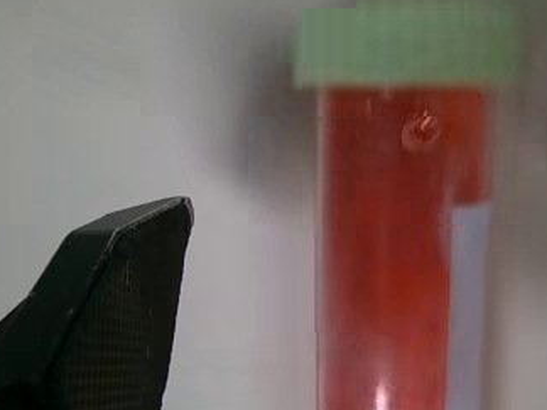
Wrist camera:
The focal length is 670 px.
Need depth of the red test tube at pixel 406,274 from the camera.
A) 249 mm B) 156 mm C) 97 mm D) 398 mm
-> C
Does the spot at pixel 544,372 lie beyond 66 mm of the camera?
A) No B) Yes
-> B
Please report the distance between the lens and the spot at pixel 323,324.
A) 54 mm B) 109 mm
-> B
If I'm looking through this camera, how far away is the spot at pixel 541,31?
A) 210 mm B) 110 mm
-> B
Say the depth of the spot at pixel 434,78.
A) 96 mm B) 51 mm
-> A
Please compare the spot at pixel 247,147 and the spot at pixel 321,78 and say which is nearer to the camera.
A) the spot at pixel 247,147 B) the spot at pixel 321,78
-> B
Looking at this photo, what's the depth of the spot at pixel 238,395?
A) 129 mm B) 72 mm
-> A
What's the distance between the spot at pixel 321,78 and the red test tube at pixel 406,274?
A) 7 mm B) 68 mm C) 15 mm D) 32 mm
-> D
